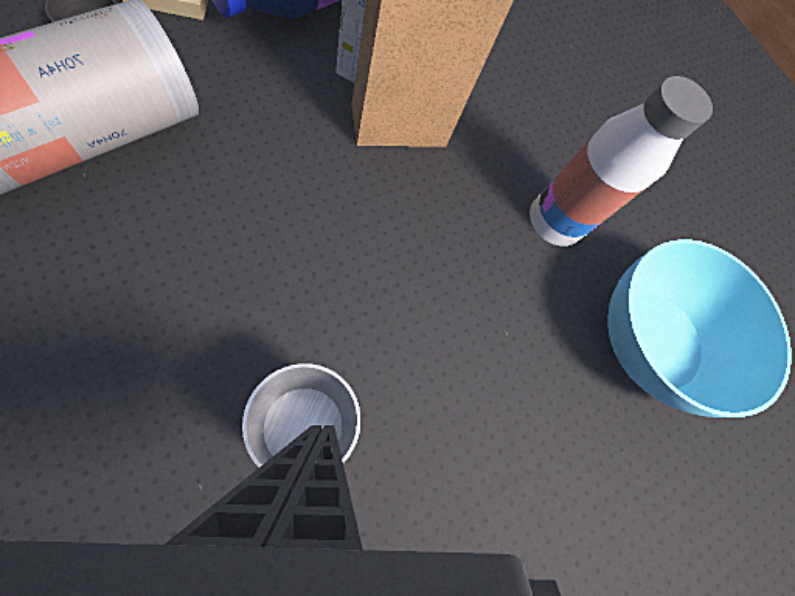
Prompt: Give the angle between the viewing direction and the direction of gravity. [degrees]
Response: 22

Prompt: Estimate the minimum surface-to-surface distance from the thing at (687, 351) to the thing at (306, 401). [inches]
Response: 6.8

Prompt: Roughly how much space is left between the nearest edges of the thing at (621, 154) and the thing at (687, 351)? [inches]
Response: 1.3

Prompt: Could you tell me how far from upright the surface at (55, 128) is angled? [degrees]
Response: 24

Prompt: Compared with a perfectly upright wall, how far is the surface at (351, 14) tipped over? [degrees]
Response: 0

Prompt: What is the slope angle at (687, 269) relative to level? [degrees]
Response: 67

